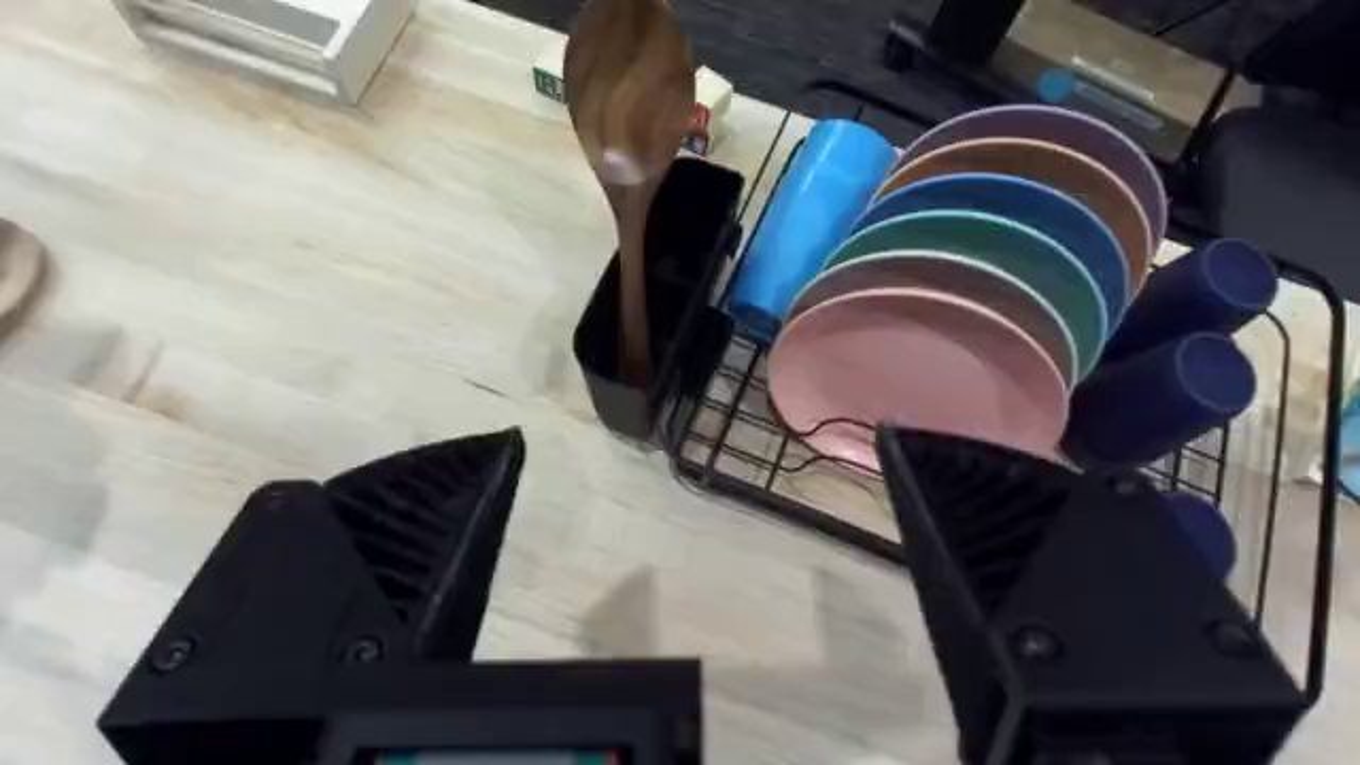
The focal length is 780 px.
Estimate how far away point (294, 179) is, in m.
0.581
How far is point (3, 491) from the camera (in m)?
0.480
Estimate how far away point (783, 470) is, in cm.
53.7
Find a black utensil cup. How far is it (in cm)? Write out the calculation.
Location: (691, 222)
Opposite edges: (605, 426), (732, 173)
Apparent span = sqrt((732 - 605)**2 + (426 - 173)**2) = 283 px
Real span ~ 17.4 cm
Depth = focal length * real span / apparent span = 780 * 17.4 / 283 = 48.0 cm
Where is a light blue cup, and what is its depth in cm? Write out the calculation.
Location: (842, 162)
Opposite edges: (738, 324), (866, 126)
Apparent span = sqrt((866 - 738)**2 + (324 - 126)**2) = 236 px
Real span ~ 16.2 cm
Depth = focal length * real span / apparent span = 780 * 16.2 / 236 = 53.5 cm
